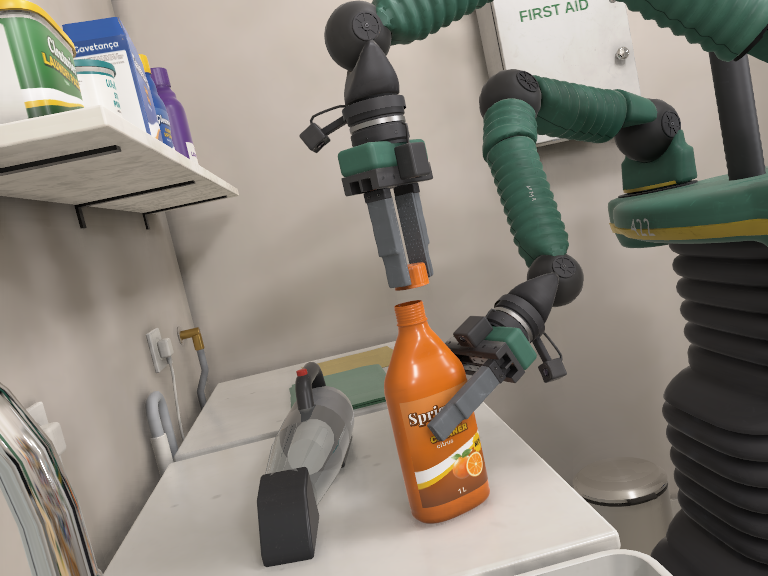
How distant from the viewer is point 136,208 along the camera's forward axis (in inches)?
54.71

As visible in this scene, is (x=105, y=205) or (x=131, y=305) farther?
(x=131, y=305)

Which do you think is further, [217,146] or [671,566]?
[217,146]

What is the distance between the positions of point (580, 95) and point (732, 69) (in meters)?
0.211

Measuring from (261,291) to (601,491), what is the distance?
106.8 cm

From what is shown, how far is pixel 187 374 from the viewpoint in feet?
5.298

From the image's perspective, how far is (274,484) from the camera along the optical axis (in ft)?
2.492

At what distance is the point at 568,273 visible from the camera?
0.817 metres

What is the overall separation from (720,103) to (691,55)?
113.6 centimetres

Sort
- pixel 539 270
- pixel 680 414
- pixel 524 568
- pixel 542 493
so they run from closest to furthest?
1. pixel 524 568
2. pixel 542 493
3. pixel 539 270
4. pixel 680 414

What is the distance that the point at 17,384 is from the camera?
762mm

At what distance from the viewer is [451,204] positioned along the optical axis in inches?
73.98

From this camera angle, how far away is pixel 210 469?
43.06 inches

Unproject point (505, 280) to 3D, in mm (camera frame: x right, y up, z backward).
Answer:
(358, 22, -1917)

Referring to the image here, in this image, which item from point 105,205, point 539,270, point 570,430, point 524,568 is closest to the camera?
point 524,568

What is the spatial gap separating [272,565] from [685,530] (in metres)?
0.714

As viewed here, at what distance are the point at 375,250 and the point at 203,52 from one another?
0.713 metres

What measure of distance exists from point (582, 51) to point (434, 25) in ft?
3.855

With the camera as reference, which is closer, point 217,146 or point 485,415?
point 485,415

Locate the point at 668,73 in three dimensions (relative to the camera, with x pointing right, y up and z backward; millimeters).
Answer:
(840, 633, -1921)

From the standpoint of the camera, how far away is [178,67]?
1.762 meters

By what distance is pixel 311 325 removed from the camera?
186.2cm

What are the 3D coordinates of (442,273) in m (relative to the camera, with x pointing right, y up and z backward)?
(0.170, 0.042, -1.893)
